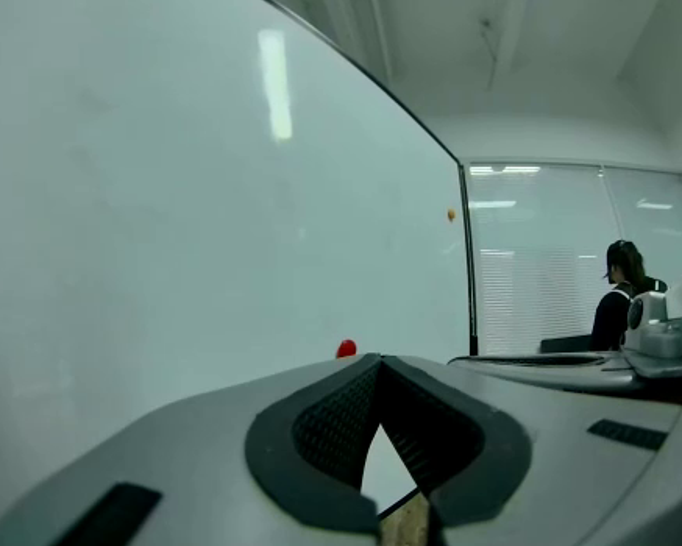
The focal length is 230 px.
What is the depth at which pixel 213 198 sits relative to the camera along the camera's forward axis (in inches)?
9.03

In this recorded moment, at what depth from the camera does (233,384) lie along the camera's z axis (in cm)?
23.0

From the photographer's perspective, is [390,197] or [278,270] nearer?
[278,270]

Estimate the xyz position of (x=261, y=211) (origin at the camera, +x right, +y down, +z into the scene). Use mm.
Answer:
(-93, -69, 264)

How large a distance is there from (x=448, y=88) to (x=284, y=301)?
2.558m

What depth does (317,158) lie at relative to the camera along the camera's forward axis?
319mm

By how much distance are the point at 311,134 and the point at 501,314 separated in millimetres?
1723

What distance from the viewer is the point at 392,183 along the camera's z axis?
0.431 metres

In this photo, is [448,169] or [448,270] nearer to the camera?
[448,270]

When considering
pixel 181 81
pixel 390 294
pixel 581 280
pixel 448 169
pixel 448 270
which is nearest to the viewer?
pixel 181 81

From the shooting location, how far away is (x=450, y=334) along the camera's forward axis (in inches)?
20.56

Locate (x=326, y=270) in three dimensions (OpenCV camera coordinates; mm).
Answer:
(-19, -3, 317)

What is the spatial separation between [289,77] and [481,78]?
8.269ft

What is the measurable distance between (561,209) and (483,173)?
0.711m

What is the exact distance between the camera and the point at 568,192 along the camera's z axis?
1.295 m

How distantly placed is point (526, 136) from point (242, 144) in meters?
2.312

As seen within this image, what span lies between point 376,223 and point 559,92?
9.101ft

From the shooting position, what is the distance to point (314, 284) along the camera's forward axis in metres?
0.304

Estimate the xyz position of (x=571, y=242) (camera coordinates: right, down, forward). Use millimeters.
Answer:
(1749, -180, 1280)

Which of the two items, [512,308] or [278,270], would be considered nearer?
[278,270]

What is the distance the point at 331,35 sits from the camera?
1422mm

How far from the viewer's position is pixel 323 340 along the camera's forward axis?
30.4 cm

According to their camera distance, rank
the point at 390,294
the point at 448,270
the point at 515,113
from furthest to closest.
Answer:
the point at 515,113 → the point at 448,270 → the point at 390,294
